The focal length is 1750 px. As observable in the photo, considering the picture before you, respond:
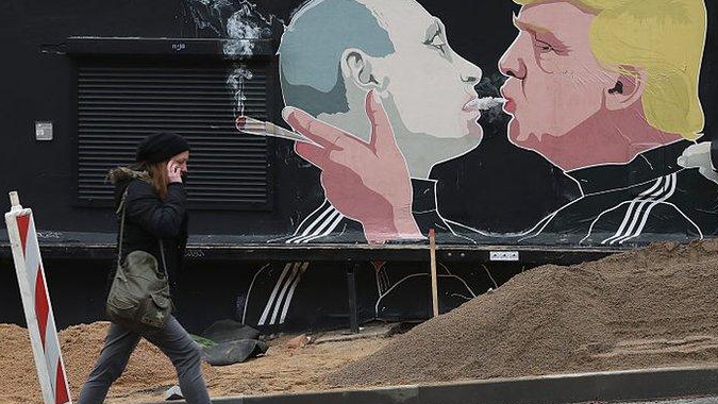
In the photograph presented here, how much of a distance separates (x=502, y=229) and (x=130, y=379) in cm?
428

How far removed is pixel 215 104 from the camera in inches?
642

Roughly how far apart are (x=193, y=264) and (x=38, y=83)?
2.30 m

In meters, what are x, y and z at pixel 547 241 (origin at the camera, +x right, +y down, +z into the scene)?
(1.70, 0.36, 15.84)

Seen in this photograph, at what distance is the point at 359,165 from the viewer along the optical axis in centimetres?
1619

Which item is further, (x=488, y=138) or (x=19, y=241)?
(x=488, y=138)

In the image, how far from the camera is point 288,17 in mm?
16148

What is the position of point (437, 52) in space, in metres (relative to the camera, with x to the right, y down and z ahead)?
(0.72, -1.37, 16.00)

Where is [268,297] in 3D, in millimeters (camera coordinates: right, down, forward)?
(-840, 884, 16239)

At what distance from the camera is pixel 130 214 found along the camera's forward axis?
9.77 meters

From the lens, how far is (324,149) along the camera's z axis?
640 inches

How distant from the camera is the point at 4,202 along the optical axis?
54.9ft

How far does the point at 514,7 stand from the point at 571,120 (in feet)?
3.77

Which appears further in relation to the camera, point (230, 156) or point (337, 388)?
point (230, 156)

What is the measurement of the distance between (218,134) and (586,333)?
5.18 m

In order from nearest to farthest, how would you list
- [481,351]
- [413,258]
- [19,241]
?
[19,241]
[481,351]
[413,258]

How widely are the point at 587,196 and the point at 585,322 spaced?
11.7 ft

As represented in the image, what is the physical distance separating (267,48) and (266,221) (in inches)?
63.8

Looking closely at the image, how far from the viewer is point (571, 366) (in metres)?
12.1

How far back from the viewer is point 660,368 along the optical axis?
11823 millimetres

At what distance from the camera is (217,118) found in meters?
16.3

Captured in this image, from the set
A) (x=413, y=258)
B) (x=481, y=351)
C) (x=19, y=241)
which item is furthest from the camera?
(x=413, y=258)
